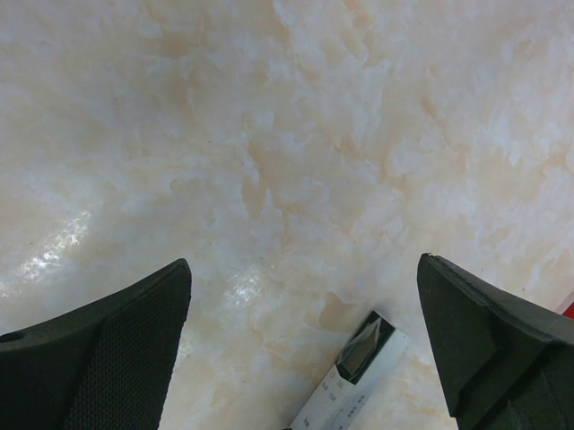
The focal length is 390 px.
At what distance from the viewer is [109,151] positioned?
0.219 m

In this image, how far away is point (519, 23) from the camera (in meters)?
0.291

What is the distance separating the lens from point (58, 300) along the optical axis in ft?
0.749

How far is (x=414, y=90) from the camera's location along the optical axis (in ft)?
0.896

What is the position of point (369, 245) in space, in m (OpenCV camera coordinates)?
(0.063, 0.023, 0.290)

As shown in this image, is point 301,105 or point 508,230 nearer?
point 301,105

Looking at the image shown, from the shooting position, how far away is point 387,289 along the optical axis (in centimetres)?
30.5

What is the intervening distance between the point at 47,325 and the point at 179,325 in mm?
56

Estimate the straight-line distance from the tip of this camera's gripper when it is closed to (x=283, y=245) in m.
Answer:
0.118

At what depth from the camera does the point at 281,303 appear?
27.6 centimetres

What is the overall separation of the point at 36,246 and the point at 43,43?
106mm

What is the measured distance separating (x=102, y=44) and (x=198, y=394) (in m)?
0.226

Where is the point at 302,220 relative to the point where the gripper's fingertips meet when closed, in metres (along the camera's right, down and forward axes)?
(0.002, -0.015, 0.118)

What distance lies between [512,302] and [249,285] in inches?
7.43

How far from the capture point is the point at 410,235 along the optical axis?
0.300 metres

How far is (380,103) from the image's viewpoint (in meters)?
0.267

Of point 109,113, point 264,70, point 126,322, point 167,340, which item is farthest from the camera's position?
point 264,70

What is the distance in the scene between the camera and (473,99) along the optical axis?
29.2 centimetres

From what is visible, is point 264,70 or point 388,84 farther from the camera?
point 388,84

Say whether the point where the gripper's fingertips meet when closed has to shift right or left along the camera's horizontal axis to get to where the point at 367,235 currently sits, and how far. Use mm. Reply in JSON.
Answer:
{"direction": "right", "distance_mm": 51}

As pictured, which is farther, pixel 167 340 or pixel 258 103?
pixel 258 103

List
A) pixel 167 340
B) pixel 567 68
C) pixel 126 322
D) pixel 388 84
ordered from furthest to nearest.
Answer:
1. pixel 567 68
2. pixel 388 84
3. pixel 167 340
4. pixel 126 322

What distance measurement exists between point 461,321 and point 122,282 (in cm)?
19.8

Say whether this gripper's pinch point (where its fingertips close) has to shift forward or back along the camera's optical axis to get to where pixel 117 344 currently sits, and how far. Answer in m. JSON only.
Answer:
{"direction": "back", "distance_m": 0.057}

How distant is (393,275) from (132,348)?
23.9 centimetres

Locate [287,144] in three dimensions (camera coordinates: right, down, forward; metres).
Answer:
(0.001, -0.045, 0.252)

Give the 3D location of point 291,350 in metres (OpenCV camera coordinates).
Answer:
(0.003, 0.101, 0.287)
